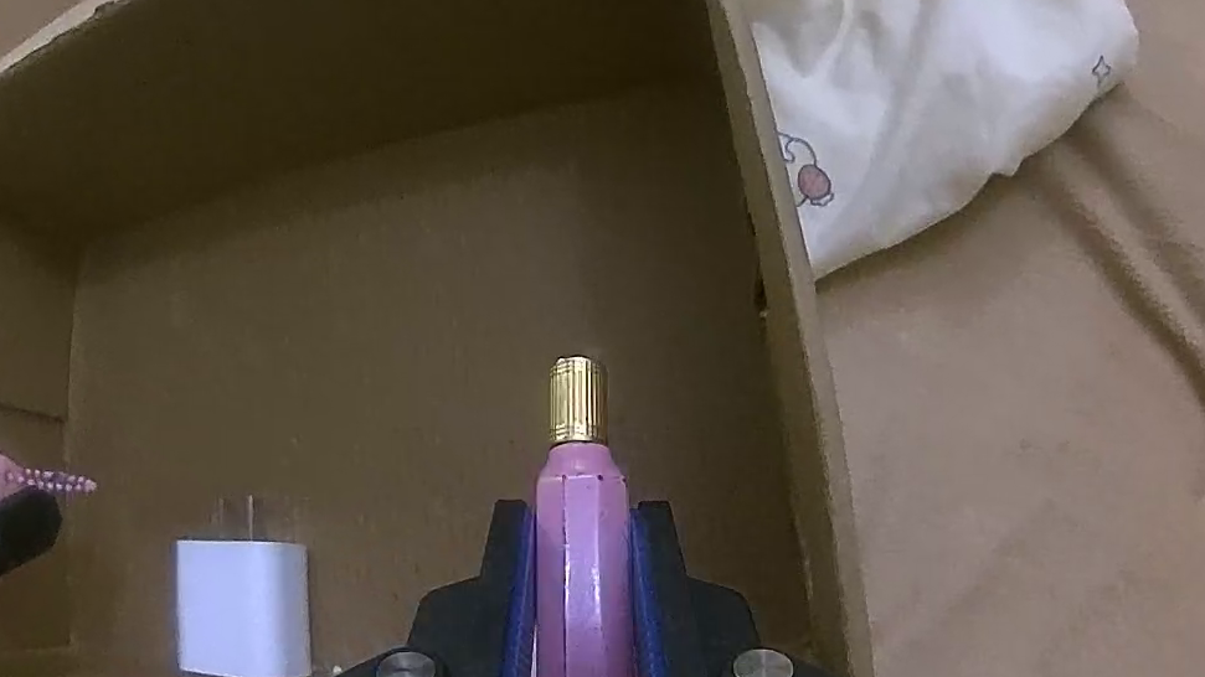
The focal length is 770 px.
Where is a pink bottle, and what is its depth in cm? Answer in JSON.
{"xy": [578, 489], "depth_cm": 11.9}
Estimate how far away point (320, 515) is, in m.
0.222
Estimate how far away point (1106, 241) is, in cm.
18.4
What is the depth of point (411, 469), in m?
0.219
